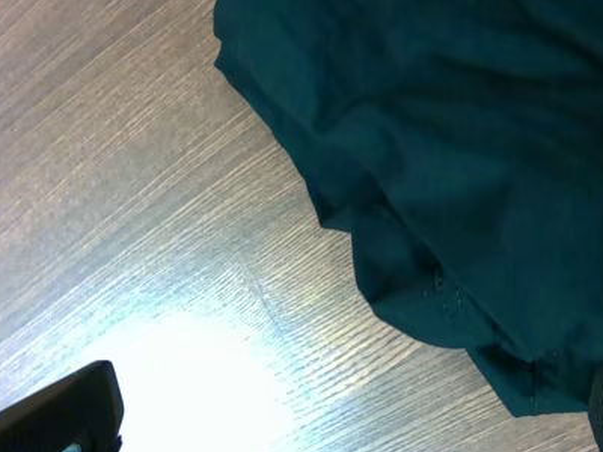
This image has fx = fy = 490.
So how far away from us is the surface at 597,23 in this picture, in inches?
6.9 in, roughly.
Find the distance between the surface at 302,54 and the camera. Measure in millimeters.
I'd estimate 193 mm.
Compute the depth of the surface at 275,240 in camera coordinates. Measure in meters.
Roughly 0.286 m.
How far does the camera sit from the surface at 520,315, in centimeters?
It's about 15.9 cm away.
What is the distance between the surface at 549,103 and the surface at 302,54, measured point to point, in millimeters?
They're about 99 mm apart.
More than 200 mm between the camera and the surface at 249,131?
Yep
